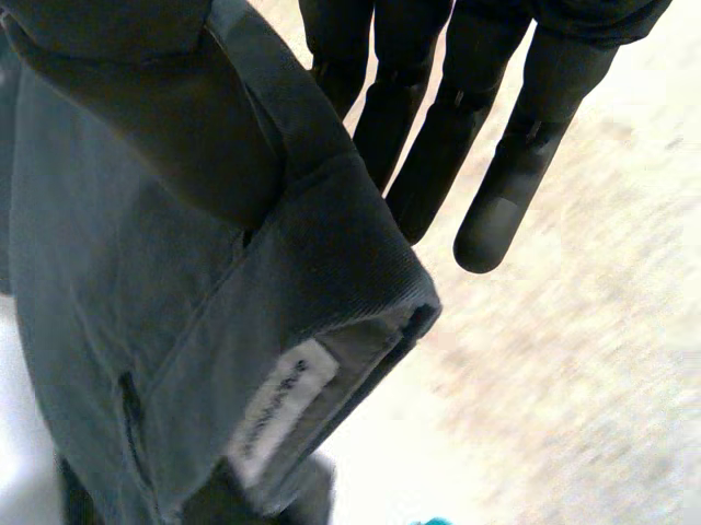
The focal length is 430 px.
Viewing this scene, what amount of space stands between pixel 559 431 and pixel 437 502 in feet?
0.755

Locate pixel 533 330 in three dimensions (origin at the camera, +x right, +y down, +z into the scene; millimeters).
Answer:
(286, 110, 658)

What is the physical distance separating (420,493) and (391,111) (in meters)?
0.557

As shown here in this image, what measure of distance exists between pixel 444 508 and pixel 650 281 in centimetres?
43.2

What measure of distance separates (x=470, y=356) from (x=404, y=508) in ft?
0.853

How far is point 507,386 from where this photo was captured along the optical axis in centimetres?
67.3

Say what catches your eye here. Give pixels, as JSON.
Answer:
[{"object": "dark garment", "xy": [111, 272]}]

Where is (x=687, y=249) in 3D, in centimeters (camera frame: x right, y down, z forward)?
(47.9, -1.3, 60.1)

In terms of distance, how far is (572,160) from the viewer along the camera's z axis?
0.628 meters

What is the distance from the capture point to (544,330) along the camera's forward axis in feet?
2.147

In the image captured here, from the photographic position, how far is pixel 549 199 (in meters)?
0.639

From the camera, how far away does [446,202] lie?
2.217ft

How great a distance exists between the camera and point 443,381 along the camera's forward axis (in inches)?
27.45

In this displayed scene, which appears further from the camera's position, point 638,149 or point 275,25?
point 275,25

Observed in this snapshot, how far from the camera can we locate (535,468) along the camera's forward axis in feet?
2.206

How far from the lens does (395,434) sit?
2.090ft
